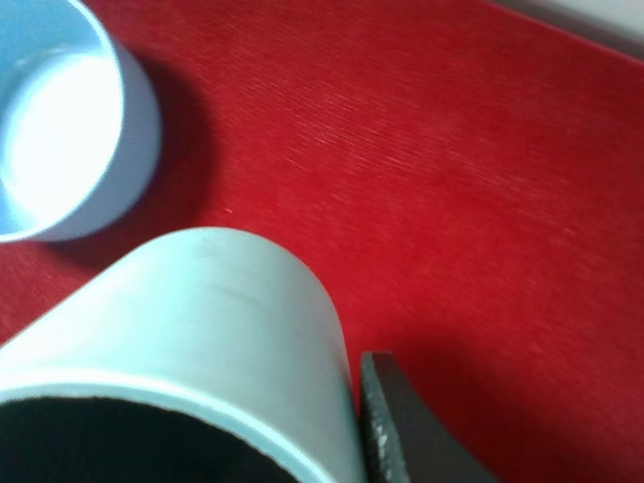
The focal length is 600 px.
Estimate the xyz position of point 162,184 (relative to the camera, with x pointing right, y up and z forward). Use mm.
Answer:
(-77, 30, 299)

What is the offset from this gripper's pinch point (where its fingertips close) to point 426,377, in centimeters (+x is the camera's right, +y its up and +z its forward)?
(4.3, -2.9, 15.4)

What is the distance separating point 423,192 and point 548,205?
2.16 inches

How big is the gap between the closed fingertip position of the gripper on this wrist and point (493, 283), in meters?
0.17

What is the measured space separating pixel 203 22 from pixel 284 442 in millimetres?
269

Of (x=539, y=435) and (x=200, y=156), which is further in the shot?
(x=200, y=156)

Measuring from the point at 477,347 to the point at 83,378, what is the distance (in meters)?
0.23

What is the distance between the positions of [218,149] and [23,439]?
0.22m

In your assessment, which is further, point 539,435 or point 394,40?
point 394,40

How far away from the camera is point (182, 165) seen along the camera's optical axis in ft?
0.98

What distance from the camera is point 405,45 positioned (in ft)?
0.93

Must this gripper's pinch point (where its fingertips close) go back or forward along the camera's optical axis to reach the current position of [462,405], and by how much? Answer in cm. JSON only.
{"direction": "forward", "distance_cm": 15.1}

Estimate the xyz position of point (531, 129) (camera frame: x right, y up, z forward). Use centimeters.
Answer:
(9.5, 5.2, 27.3)

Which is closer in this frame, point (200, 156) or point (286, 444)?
point (286, 444)

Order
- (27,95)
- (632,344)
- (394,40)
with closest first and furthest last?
(632,344)
(394,40)
(27,95)

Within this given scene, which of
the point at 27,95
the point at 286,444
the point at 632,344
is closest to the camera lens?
the point at 286,444

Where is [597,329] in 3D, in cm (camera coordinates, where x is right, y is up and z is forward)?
(12.0, -3.6, 26.4)

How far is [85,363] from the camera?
72mm

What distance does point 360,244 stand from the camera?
0.923 ft

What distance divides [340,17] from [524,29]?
0.08 meters

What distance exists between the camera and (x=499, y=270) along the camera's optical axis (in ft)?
0.89

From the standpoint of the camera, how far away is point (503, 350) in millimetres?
269

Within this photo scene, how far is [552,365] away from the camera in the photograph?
26.6 centimetres

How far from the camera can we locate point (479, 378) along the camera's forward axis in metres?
0.27

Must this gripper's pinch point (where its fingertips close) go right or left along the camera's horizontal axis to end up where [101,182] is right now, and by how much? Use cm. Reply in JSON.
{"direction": "left", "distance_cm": 9.3}

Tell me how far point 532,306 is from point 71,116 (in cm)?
23.9

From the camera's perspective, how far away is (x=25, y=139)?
1.012ft
